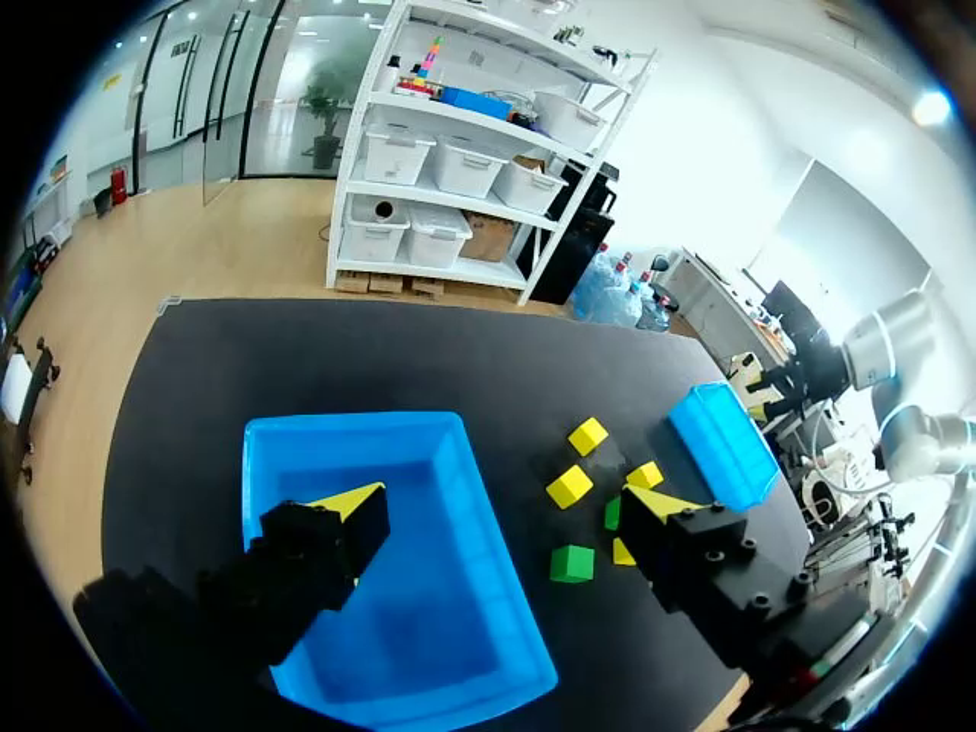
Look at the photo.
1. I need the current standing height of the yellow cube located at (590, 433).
2.8 cm
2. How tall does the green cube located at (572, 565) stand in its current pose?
2.8 cm
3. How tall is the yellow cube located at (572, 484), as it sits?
2.7 cm
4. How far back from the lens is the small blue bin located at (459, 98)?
90.0 cm
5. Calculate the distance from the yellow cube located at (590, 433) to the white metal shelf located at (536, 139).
132.8 cm
